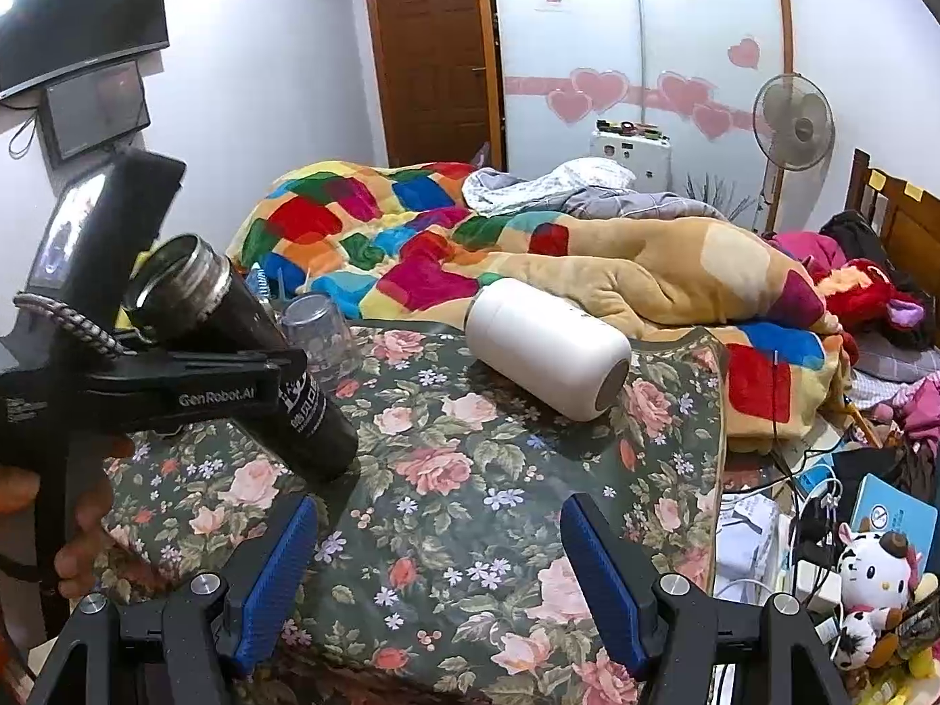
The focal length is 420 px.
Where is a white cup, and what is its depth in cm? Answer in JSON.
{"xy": [550, 348], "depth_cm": 31.4}
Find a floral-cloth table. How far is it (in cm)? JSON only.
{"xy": [482, 509], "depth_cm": 30.3}
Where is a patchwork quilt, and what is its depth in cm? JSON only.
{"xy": [448, 246], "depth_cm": 78.6}
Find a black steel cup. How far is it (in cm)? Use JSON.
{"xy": [241, 341], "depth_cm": 19.0}
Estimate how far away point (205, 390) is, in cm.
14.0
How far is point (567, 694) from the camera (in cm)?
19.7
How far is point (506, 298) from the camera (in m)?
0.348
